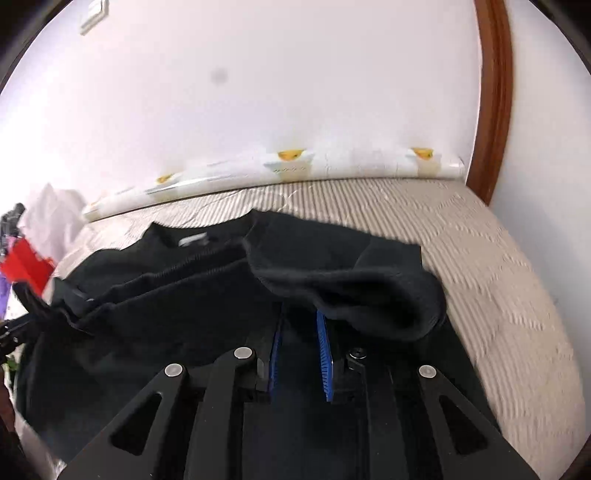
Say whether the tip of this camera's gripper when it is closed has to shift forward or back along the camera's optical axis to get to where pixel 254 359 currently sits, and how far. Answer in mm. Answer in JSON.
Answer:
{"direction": "back", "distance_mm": 56}

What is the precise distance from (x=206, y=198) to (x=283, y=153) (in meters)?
0.159

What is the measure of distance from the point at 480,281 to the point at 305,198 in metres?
0.274

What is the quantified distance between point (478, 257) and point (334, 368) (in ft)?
0.905

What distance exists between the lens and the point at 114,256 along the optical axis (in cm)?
24.9

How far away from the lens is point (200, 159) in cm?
39.0

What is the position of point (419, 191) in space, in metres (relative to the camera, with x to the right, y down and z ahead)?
(0.208, -0.101, 0.349)

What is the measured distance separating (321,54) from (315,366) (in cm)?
43.5

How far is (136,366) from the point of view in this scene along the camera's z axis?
0.479 feet

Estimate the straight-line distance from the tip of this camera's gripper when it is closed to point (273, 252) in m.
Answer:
0.107

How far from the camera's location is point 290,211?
0.322 meters

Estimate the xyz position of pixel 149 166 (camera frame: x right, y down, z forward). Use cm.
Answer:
(-32.2, -17.9, 38.4)

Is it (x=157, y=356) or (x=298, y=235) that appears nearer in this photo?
(x=157, y=356)

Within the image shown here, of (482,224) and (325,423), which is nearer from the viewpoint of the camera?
(325,423)

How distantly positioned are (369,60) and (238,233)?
37.1 cm

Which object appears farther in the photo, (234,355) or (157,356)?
(157,356)

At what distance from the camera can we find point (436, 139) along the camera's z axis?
0.375m

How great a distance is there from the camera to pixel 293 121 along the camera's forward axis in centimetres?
36.1

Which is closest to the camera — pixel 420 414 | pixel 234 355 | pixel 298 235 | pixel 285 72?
pixel 420 414

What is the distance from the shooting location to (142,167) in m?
0.384

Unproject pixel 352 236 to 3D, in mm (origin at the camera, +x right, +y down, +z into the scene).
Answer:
(58, -15, 247)

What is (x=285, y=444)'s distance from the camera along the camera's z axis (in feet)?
0.354

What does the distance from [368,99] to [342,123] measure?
7.1 cm

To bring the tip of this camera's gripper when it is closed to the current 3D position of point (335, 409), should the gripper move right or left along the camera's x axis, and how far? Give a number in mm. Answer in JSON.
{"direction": "right", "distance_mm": 23}

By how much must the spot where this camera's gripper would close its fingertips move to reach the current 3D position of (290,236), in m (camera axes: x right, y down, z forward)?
(-0.011, -0.051, 0.116)

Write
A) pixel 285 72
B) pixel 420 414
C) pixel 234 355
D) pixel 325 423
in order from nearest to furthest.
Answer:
pixel 420 414 < pixel 234 355 < pixel 325 423 < pixel 285 72

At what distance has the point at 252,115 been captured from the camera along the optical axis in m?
0.347
